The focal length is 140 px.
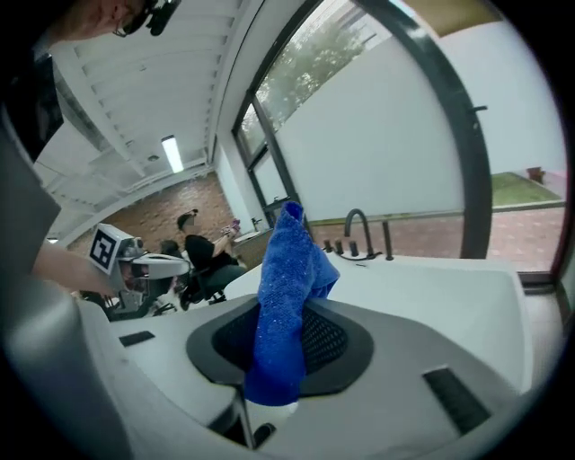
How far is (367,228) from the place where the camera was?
0.585 metres

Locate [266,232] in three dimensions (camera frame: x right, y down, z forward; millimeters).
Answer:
(-210, 9, 1405)

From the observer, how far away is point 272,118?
127.6cm

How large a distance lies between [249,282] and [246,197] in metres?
1.562

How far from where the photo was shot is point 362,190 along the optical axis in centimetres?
95.7

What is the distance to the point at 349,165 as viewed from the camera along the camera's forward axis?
94.8 centimetres

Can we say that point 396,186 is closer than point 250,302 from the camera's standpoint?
No

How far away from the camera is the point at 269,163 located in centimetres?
166.4

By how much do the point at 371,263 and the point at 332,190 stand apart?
78.3 centimetres

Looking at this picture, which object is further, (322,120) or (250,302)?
(322,120)

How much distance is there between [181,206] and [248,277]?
8.961 feet

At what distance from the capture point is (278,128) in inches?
51.05

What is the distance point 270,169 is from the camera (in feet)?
5.522

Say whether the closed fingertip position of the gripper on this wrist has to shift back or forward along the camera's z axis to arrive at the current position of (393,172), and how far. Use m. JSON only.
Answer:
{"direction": "forward", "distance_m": 0.616}

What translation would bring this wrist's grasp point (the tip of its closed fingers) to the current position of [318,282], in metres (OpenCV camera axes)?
(0.035, -0.008, 0.007)

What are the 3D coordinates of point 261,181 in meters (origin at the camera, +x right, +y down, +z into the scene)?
(-0.378, -0.760, 1.999)

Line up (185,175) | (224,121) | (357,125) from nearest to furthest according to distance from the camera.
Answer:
1. (357,125)
2. (224,121)
3. (185,175)

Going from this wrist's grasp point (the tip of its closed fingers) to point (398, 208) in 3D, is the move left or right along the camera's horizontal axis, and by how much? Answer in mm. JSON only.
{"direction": "right", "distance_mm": 801}

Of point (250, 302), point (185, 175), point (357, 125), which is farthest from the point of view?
point (185, 175)

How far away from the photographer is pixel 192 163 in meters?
2.424

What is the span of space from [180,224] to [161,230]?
6.473 feet

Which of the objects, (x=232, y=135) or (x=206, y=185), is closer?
(x=232, y=135)

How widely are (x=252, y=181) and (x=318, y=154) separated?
1.314m

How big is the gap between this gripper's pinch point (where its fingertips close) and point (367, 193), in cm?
109.7

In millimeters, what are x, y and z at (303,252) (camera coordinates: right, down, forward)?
(13, 17, 104)

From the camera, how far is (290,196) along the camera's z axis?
1.563 meters

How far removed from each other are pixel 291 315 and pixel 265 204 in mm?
2199
